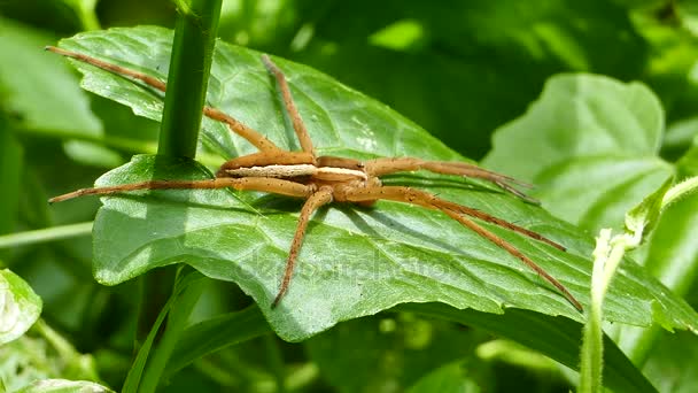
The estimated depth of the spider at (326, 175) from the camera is 15.8cm.
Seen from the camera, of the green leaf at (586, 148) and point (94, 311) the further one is point (94, 311).
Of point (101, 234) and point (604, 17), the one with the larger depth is point (604, 17).
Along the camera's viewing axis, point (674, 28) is 22.9cm out.
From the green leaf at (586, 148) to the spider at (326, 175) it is 5.2cm.
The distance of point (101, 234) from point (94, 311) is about 10.9cm.
